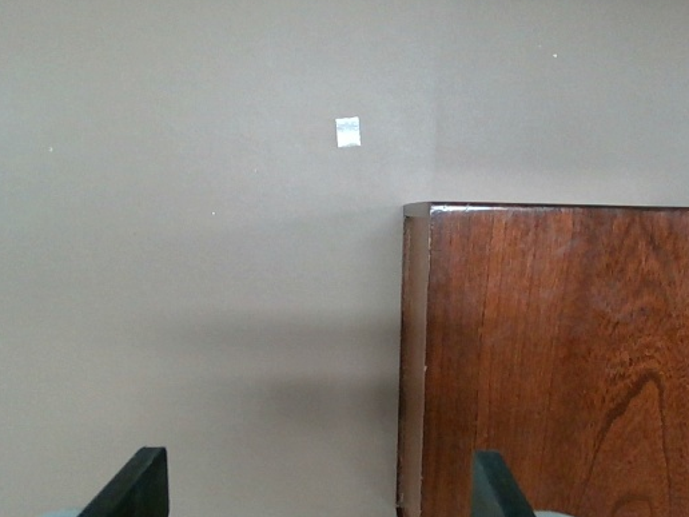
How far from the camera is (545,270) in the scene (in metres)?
0.344

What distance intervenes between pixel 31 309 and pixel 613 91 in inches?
25.97

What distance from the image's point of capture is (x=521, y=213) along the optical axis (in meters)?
0.341

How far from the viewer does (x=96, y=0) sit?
1.742ft

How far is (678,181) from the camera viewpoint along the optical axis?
53.6cm

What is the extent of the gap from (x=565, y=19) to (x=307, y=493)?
576 millimetres

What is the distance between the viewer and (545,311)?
346mm

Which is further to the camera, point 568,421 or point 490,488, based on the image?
point 568,421

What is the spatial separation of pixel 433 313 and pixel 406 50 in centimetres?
30.9

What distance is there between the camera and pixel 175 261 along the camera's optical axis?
55.5cm

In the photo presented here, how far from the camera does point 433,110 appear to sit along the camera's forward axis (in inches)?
21.07

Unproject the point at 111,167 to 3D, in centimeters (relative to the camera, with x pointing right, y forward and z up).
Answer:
(-24.4, 54.6, 9.5)

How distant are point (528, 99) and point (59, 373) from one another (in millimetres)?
582

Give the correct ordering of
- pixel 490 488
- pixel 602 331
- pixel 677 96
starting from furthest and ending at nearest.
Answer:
pixel 677 96 → pixel 602 331 → pixel 490 488

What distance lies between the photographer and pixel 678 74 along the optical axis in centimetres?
52.6

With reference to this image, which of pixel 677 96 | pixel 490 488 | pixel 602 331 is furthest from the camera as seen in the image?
pixel 677 96

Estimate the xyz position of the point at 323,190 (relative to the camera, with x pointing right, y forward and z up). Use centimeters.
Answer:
(-2.1, 54.5, 7.1)

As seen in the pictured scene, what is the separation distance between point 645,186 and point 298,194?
0.366 metres

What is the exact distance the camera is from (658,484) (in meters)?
0.357

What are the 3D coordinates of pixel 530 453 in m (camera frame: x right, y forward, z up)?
(0.130, 0.356, -0.136)

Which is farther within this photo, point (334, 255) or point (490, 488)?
point (334, 255)

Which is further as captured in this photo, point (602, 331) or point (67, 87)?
point (67, 87)

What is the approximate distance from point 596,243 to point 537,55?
274mm
